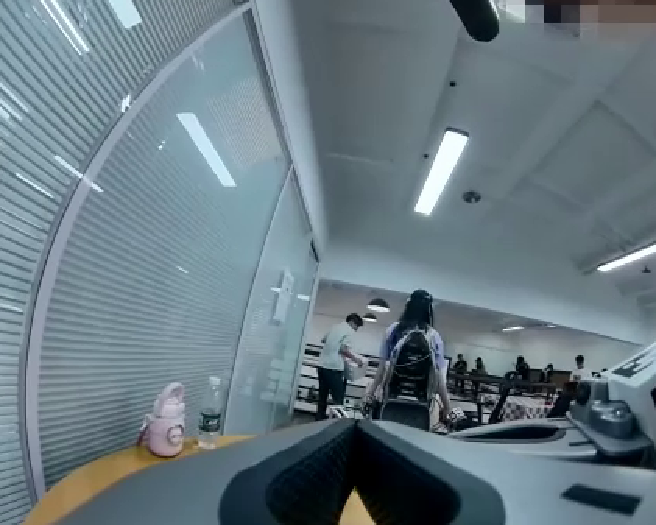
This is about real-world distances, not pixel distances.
[INFO] the point at (558, 234) / the point at (521, 150) distance: 2.11 m.
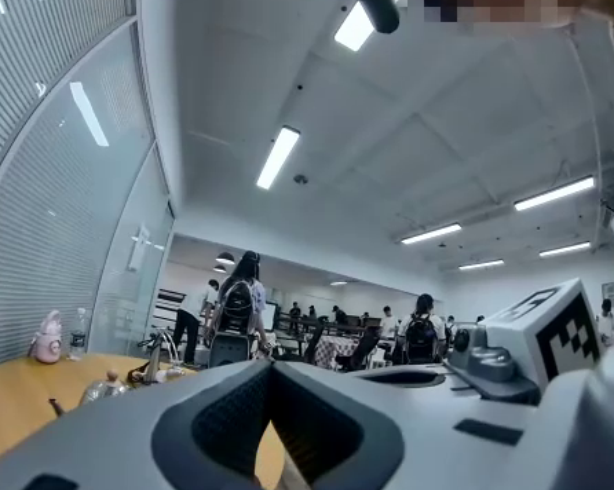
[INFO] the point at (143, 197) / the point at (168, 83) distance: 1.04 m.
